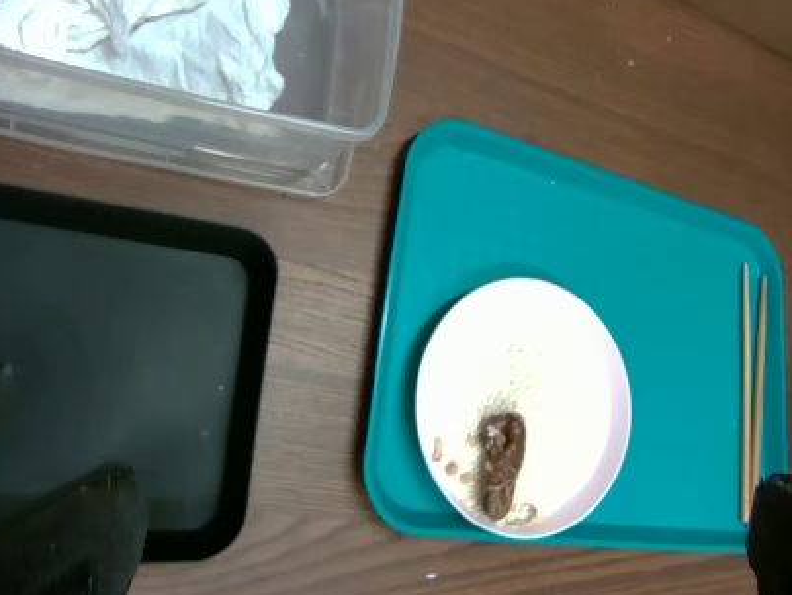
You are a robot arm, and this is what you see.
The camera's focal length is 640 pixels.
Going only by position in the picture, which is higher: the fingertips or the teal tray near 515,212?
The teal tray near 515,212.

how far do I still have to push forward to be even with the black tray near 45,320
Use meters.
About 0.236 meters.

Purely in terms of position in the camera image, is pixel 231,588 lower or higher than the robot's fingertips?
Lower.

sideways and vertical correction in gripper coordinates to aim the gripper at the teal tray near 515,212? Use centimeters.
Right by 5.2 centimeters, down by 11.1 centimeters.

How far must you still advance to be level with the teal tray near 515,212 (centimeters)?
About 41.3 centimeters.

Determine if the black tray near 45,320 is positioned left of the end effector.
Yes.

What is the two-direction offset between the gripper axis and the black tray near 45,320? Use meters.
Left by 0.228 meters, down by 0.109 meters.

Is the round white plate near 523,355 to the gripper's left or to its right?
Right.

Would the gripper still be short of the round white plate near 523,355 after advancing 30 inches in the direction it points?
No.

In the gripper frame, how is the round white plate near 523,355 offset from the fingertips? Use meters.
Right by 0.055 meters, down by 0.197 meters, forward by 0.334 meters.

